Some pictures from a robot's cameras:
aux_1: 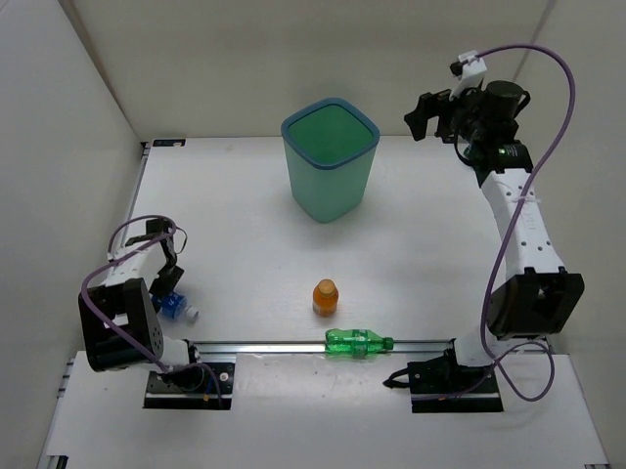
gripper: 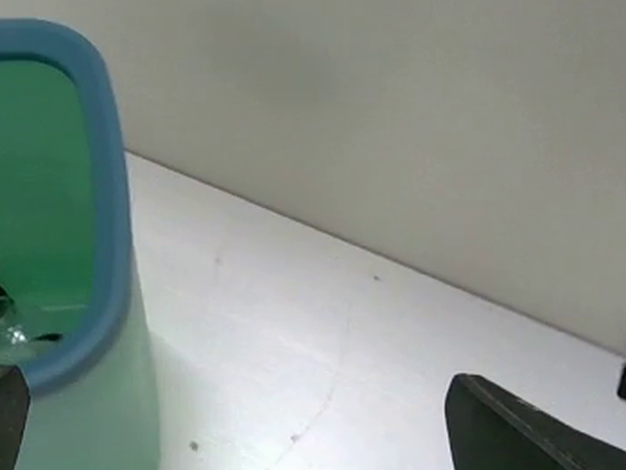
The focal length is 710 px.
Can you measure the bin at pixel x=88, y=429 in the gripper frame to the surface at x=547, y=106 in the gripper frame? 32.6 centimetres
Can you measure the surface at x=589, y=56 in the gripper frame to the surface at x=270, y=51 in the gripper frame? 20.2 centimetres
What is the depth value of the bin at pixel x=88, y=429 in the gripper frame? 32.5 centimetres
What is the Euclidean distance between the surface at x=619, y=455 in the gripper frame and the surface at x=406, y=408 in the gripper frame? 44.6 centimetres
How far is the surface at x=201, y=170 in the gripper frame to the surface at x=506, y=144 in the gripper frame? 26.7 centimetres
